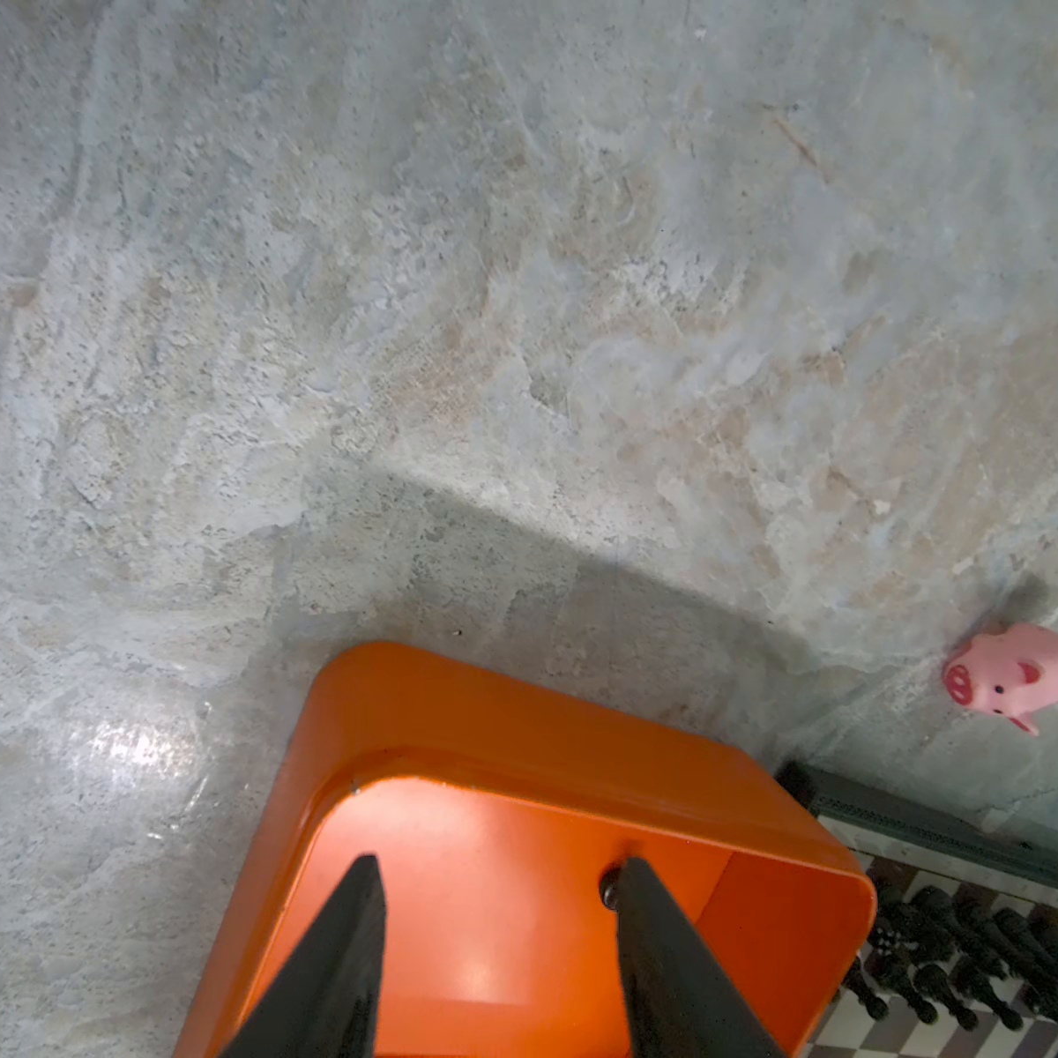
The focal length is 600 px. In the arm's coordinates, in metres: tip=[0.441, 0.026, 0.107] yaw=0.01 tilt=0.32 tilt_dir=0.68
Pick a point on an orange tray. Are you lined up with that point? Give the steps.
Orange tray: pixel (502, 787)
Spot straight below the gripper: (414, 630)
Gap right in the image ≈ 0.012 m
Gap up in the image ≈ -0.014 m
Image right, in the arm's axes = (cos(yaw), sin(yaw)) = (cos(0.01), sin(0.01)) = (1.000, 0.010)
Image up, in the arm's axes = (-sin(yaw), cos(yaw)) = (-0.010, 1.000)
Move = gap right × image right + gap up × image up = 0.012 × (1.000, 0.010) + (-0.014) × (-0.010, 1.000) = (0.012, -0.014) m
New position = tip + move = (0.441, 0.026) + (0.012, -0.014) = (0.453, 0.012) m
Distance to move = √(0.012² + (-0.014)²) = 0.018 m
Lined up (within 0.02 m)? 0.018 < 0.02, so yes
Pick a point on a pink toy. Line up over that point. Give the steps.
Pink toy: pixel (1013, 674)
Spot straight below the gripper: (414, 630)
Gap right in the image ≈ 0.232 m
Gap up in the image ≈ -0.036 m
Image right, in the arm's axes = (cos(yaw), sin(yaw)) = (cos(0.01), sin(0.01)) = (1.000, 0.010)
Image up, in the arm's axes = (-sin(yaw), cos(yaw)) = (-0.010, 1.000)
Move = gap right × image right + gap up × image up = 0.232 × (1.000, 0.010) + (-0.036) × (-0.010, 1.000) = (0.232, -0.034) m
New position = tip + move = (0.441, 0.026) + (0.232, -0.034) = (0.673, -0.008) m
Distance to move = √(0.232² + (-0.034)²) = 0.234 m
Lined up before the move (within 0.02 m)? 0.234 ≥ 0.02, so no
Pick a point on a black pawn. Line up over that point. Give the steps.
Black pawn: pixel (960, 1016)
Spot straight below the gripper: (414, 630)
Gap right in the image ≈ 0.235 m
Gap up in the image ≈ -0.191 m
Image right, in the arm's axes = (cos(yaw), sin(yaw)) = (cos(0.01), sin(0.01)) = (1.000, 0.010)
Image up, in the arm's axes = (-sin(yaw), cos(yaw)) = (-0.010, 1.000)
Move = gap right × image right + gap up × image up = 0.235 × (1.000, 0.010) + (-0.191) × (-0.010, 1.000) = (0.237, -0.189) m
New position = tip + move = (0.441, 0.026) + (0.237, -0.189) = (0.678, -0.163) m
Distance to move = √(0.237² + (-0.189)²) = 0.303 m
Lined up before the move (within 0.02 m)? 0.303 ≥ 0.02, so no
